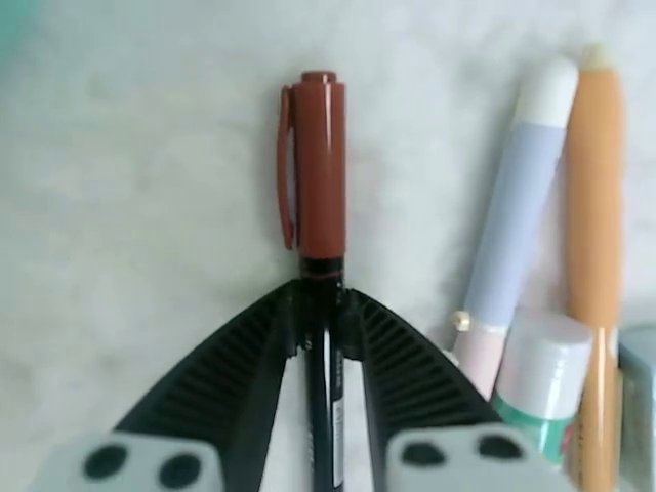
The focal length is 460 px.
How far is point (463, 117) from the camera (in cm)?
11.7
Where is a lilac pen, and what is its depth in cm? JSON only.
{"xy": [513, 215], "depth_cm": 11.5}
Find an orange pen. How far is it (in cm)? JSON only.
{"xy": [595, 205], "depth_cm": 11.7}
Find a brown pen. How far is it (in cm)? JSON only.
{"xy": [313, 164], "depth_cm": 11.1}
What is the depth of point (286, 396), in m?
0.138
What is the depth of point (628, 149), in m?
0.120
